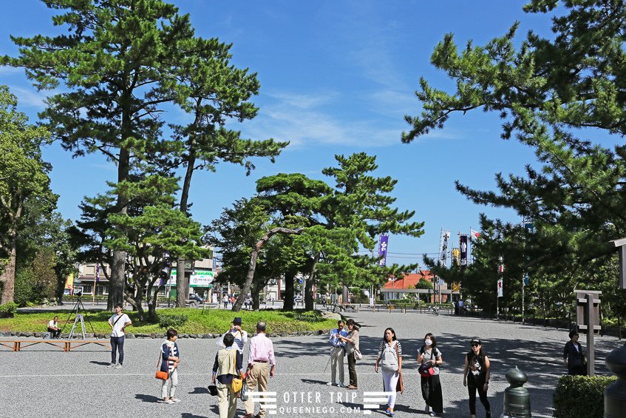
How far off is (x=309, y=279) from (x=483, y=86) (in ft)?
65.8

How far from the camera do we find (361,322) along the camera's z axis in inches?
1248

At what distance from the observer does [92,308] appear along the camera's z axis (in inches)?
1694

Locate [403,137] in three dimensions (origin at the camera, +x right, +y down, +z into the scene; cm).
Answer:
(246, -196, 1342)

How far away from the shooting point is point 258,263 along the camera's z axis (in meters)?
32.5

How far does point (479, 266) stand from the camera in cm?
1382

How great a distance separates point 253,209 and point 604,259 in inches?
812

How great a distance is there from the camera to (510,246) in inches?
536

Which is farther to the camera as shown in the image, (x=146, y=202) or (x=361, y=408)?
(x=146, y=202)

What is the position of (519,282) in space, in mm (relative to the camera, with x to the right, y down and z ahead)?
(16129, 5700, 38288)

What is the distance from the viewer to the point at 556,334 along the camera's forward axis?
1012 inches

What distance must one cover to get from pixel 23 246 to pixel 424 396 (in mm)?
31204

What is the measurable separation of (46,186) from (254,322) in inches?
588

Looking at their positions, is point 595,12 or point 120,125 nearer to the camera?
point 595,12

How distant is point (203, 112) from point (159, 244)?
33.1 ft

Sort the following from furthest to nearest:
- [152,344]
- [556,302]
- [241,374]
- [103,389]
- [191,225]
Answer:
[556,302], [191,225], [152,344], [103,389], [241,374]

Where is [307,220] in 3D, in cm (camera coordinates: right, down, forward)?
(-36, 69, 3086)

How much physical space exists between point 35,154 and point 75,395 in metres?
21.4

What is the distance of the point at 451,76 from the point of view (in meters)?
12.1

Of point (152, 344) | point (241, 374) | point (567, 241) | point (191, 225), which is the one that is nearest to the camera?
point (241, 374)

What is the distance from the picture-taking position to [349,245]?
2802 cm

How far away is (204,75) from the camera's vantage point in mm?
25700

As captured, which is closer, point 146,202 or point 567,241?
point 567,241
